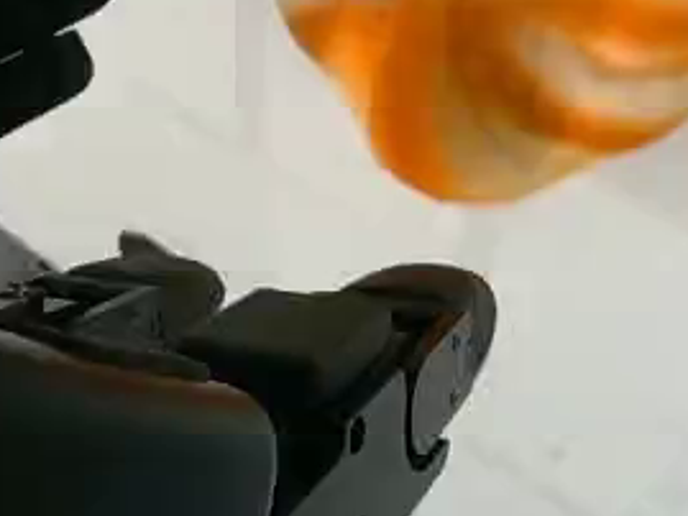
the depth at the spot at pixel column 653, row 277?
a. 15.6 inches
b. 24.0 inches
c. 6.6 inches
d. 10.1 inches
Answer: d
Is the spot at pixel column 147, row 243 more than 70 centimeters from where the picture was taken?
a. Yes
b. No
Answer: b
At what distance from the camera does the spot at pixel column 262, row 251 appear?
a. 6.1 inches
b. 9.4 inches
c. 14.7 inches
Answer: c
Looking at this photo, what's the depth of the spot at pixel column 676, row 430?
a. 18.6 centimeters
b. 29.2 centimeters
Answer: b
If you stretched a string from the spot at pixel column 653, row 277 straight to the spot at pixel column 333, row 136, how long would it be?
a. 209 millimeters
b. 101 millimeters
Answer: b
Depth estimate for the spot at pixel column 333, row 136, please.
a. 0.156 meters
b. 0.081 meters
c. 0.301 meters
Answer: c
